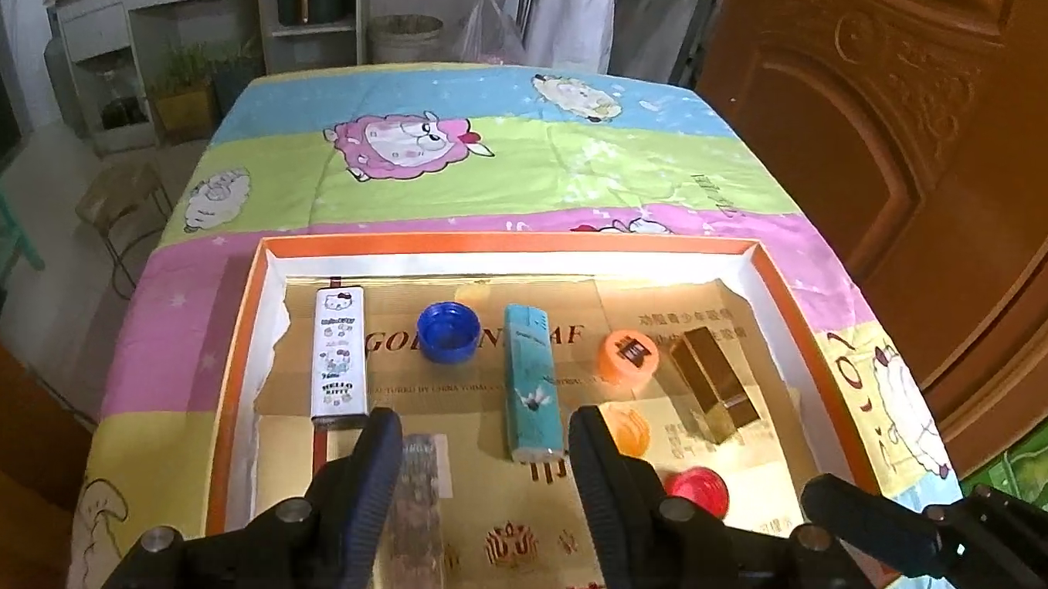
[request] Once the picture is rotated 180 degrees, which would have the larger top-origin y pixel value, the orange labelled cap at column 627, row 360 or the grey patterned flat packet at column 417, row 529?
[reply] The orange labelled cap
[request] If my eyes are on the shiny gold rectangular block at column 714, row 394 and I'm where the camera is, should I glance left or right to spot the blue plastic bottle cap at column 448, row 332?
[reply] Left
